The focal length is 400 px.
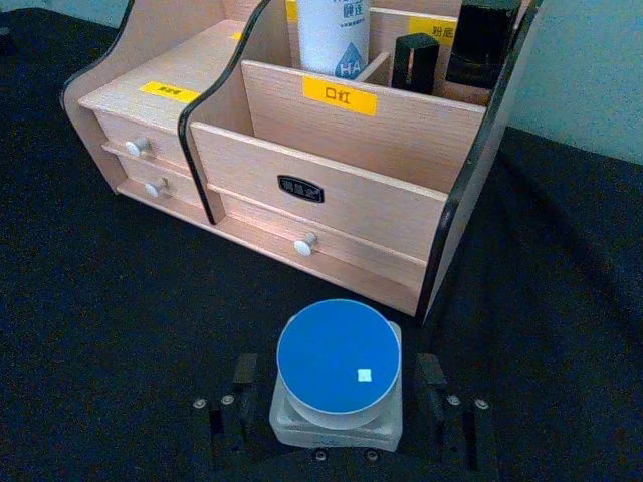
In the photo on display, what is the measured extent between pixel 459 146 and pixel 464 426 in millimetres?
150

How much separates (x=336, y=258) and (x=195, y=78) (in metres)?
0.17

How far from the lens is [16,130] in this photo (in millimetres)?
424

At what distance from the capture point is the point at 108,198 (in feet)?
1.11

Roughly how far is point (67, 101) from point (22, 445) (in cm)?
22.0

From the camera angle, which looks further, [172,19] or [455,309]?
[172,19]

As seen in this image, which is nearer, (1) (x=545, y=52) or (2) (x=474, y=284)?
(2) (x=474, y=284)

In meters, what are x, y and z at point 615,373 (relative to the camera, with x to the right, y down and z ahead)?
(0.160, 0.071, 0.212)

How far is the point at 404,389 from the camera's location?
220 millimetres

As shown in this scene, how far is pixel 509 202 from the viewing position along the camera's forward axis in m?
0.30

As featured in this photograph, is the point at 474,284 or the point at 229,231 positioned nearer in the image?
the point at 474,284

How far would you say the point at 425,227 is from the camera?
0.20m

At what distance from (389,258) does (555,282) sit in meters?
0.11

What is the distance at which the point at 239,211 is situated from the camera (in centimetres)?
28.8

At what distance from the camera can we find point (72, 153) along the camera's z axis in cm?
38.8

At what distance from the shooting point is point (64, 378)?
0.757 feet

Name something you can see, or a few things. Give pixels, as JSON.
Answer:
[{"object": "watermelon frost", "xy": [337, 355]}]

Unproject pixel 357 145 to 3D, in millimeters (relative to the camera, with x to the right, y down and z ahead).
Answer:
(25, -63, 257)
